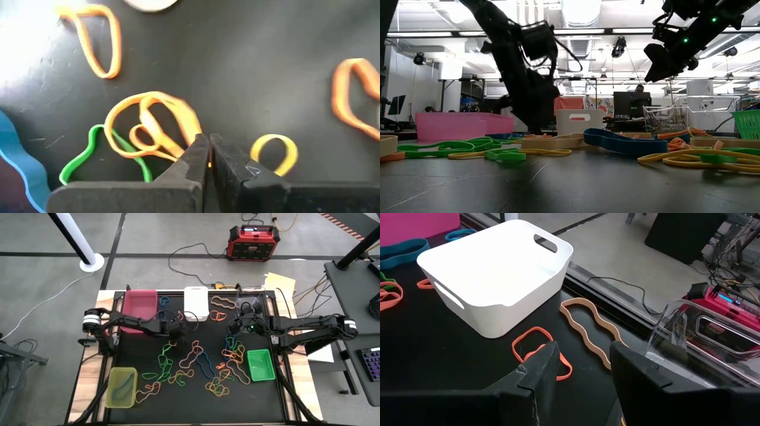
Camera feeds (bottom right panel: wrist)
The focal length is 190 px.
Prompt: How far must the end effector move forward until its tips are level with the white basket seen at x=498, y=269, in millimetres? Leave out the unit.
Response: 265

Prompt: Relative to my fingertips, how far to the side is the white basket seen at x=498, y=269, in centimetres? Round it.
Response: 14 to the left

